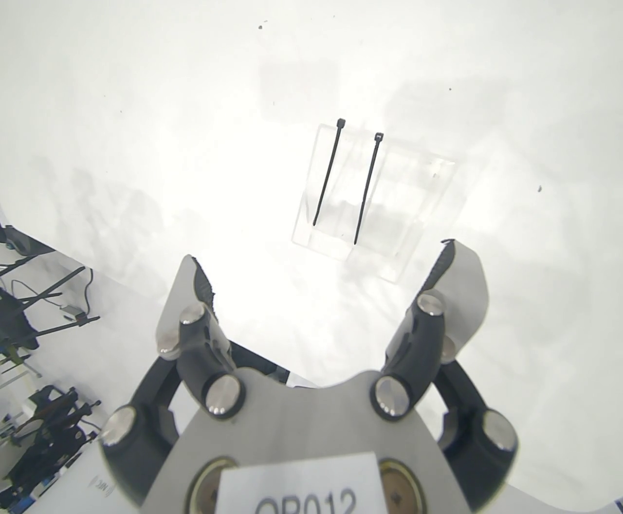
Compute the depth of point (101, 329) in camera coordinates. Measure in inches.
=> Around 87.1in.
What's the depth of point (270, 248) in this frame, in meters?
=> Around 0.244m.
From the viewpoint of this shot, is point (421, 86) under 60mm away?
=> No.
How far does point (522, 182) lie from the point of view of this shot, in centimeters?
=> Around 15.4cm.
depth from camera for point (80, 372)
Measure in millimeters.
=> Around 2891mm.
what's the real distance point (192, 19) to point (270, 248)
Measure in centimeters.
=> Around 21.9cm.
